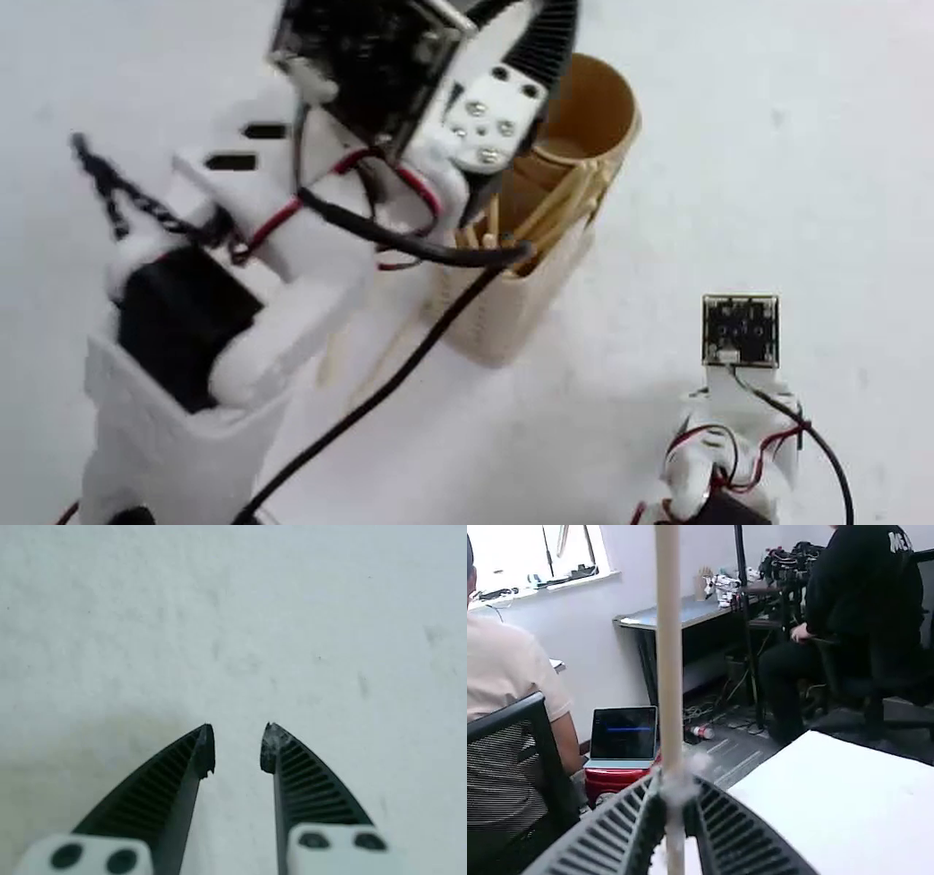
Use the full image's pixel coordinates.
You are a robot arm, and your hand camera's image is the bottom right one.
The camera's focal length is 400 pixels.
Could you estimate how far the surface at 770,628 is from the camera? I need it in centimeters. 209.5 centimeters
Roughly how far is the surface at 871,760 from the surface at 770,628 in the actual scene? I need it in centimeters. 148.5 centimeters
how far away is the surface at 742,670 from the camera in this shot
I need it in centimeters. 266.0 centimeters
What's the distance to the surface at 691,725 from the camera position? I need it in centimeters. 253.2 centimeters
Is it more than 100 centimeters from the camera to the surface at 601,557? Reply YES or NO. YES
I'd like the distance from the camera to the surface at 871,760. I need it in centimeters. 68.7 centimeters
